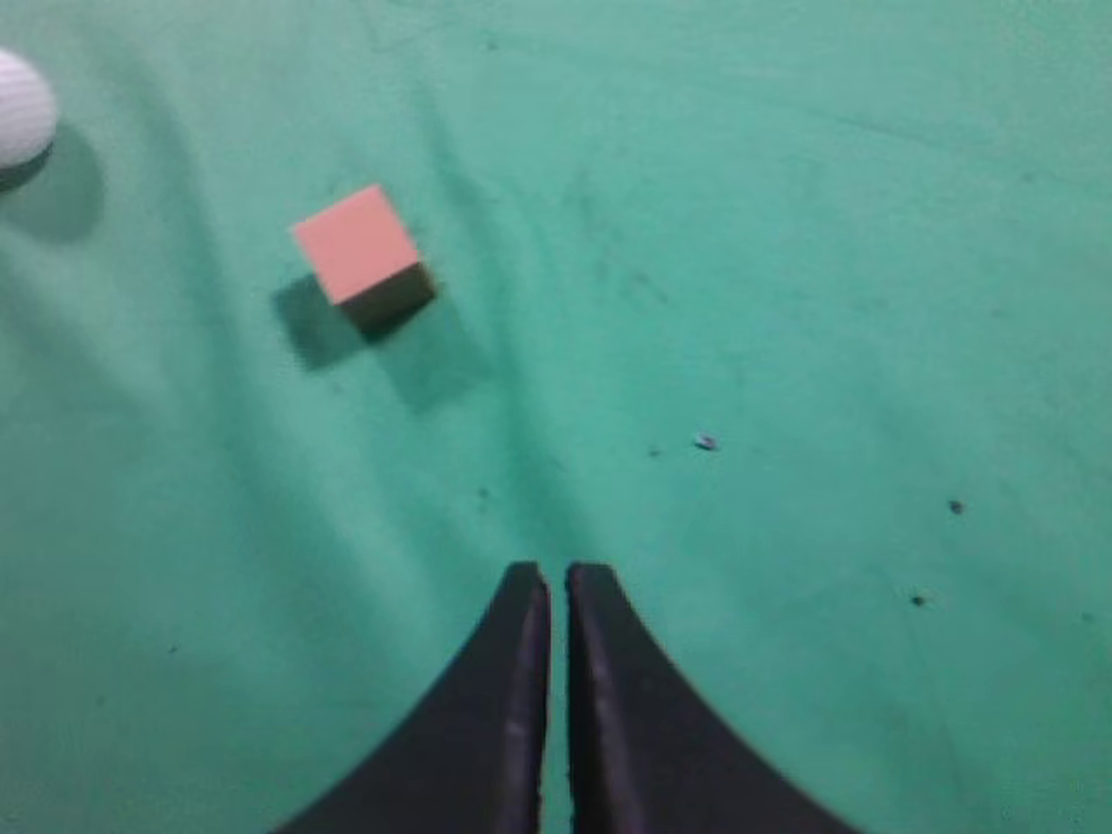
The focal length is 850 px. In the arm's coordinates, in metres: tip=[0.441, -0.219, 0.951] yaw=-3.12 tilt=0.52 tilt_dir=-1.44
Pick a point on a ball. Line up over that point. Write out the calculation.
Ball: at (21, 108)
Where the gripper would land: (572, 509)
Gap right in the image ≈ -0.183 m
Gap up in the image ≈ 0.134 m
Image right, in the arm's axes = (cos(yaw), sin(yaw)) = (cos(-3.12), sin(-3.12)) = (-1.000, -0.022)
Image up, in the arm's axes = (-sin(yaw), cos(yaw)) = (0.022, -1.000)
Move = gap right × image right + gap up × image up = -0.183 × (-1.000, -0.022) + 0.134 × (0.022, -1.000) = (0.186, -0.130) m
Target = tip + move = (0.441, -0.219) + (0.186, -0.130) = (0.627, -0.349) m
Length of the move = √(0.186² + (-0.130)²) = 0.227 m
Lined up to begin with (within 0.02 m)? 0.227 ≥ 0.02, so no
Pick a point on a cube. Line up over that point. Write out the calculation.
Cube: at (360, 256)
Where the gripper would land: (572, 509)
Gap right in the image ≈ -0.066 m
Gap up in the image ≈ 0.079 m
Image right, in the arm's axes = (cos(yaw), sin(yaw)) = (cos(-3.12), sin(-3.12)) = (-1.000, -0.022)
Image up, in the arm's axes = (-sin(yaw), cos(yaw)) = (0.022, -1.000)
Move = gap right × image right + gap up × image up = -0.066 × (-1.000, -0.022) + 0.079 × (0.022, -1.000) = (0.068, -0.078) m
Target = tip + move = (0.441, -0.219) + (0.068, -0.078) = (0.509, -0.297) m
Length of the move = √(0.068² + (-0.078)²) = 0.103 m
Lined up to begin with (within 0.02 m)? 0.103 ≥ 0.02, so no
